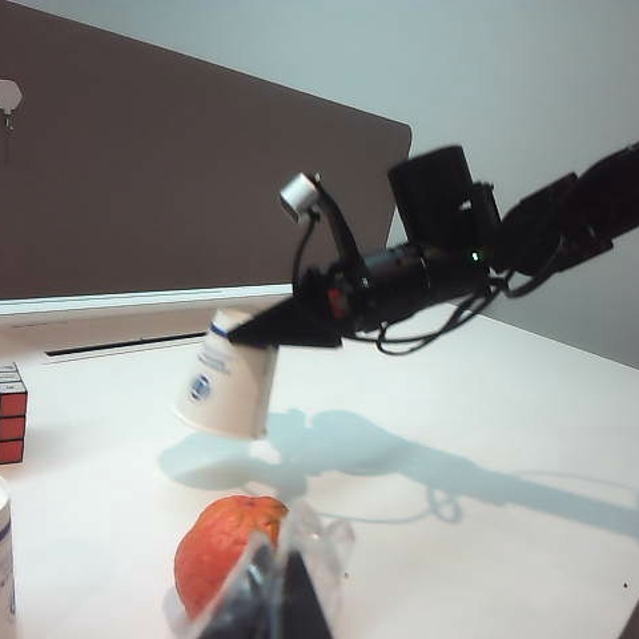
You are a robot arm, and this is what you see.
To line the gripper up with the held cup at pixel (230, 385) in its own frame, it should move 0.071 m left and 0.180 m down.
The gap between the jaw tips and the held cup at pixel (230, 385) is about 0.360 m.
